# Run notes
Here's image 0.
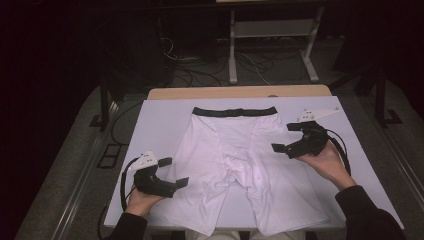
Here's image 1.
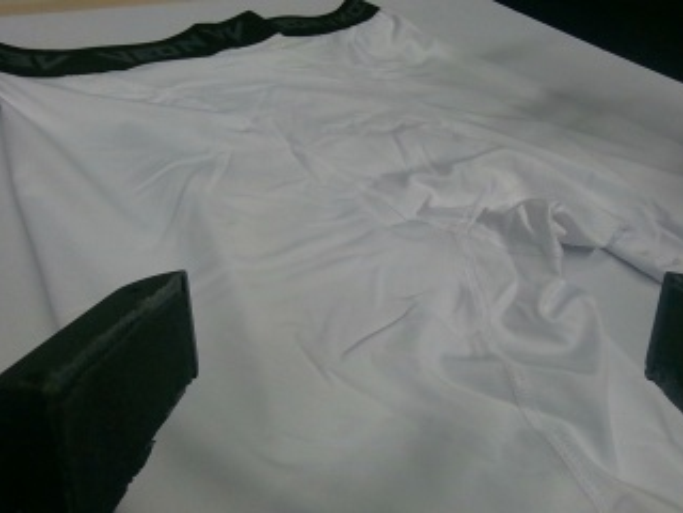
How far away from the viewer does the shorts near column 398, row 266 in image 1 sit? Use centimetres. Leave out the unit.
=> 22
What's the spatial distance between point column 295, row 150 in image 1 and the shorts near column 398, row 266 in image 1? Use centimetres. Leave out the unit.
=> 10
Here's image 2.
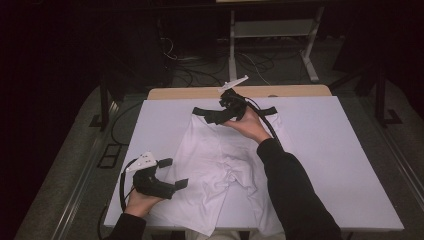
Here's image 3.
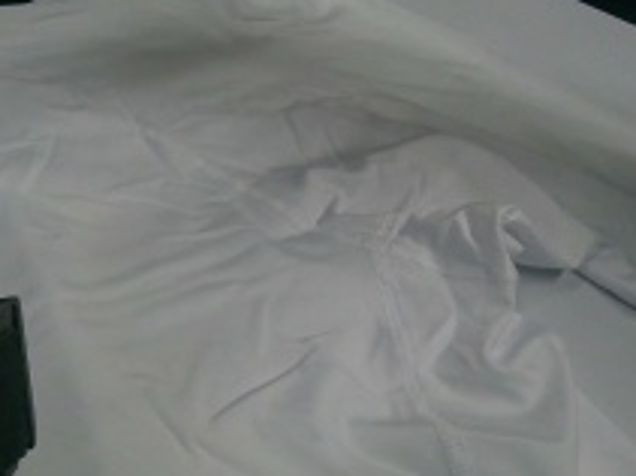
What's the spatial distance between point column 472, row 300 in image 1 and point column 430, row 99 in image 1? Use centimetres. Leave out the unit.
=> 20
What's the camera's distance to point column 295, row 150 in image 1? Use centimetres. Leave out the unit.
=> 27
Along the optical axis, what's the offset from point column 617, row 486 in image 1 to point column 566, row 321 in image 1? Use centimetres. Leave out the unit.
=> 4
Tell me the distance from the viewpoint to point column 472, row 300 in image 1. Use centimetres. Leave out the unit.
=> 21
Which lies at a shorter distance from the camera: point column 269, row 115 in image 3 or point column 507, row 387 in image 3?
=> point column 507, row 387 in image 3
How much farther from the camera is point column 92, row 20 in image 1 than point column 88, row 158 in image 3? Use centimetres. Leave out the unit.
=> 10
